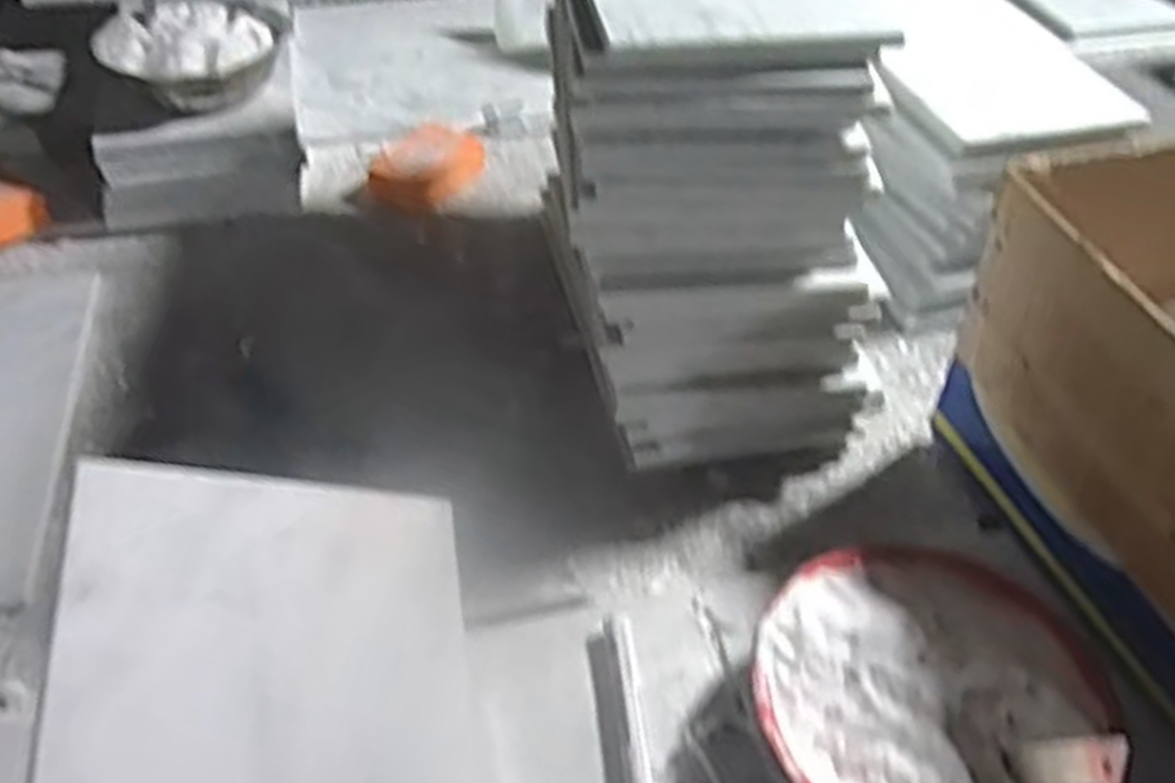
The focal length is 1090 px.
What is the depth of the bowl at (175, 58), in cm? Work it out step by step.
Endpoints: (89, 50), (280, 50)
Actual size ≈ 15.6 cm
Size in the image = 280 - 89 = 191 px
Depth = focal length · actual size / size in the image = 1090 · 15.6 / 191 = 89.0 cm
